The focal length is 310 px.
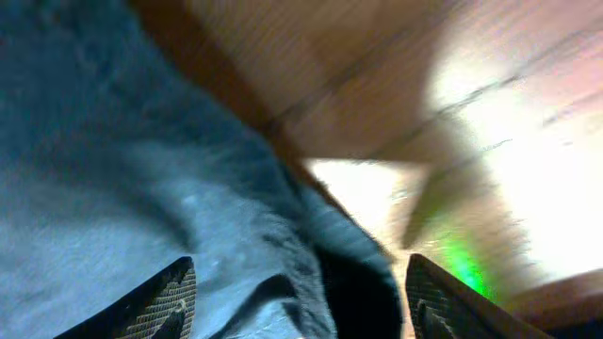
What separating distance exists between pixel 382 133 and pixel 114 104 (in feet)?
0.205

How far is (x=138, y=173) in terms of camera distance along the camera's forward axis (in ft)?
0.272

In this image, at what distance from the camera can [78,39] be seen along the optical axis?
60mm

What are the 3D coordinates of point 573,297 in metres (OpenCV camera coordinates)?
(0.105, 0.049, 0.116)

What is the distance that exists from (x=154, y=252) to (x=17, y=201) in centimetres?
4.1

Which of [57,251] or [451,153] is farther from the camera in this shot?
[57,251]

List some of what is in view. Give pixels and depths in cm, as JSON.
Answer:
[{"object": "cloth", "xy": [141, 169], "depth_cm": 8.2}]

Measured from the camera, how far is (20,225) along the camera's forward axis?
0.096m

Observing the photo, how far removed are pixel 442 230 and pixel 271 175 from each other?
5.6 cm

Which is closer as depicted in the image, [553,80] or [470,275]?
[553,80]

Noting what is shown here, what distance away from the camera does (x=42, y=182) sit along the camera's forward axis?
0.277 feet

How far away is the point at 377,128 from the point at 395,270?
2.46 inches

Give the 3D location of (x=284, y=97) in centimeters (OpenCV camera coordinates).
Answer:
(-0.3, -1.6, 6.8)

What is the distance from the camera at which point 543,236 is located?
0.311ft

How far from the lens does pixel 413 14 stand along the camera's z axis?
0.056 meters

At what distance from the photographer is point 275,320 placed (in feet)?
0.400

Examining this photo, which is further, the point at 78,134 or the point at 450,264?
the point at 450,264

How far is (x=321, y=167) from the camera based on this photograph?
8.0 centimetres
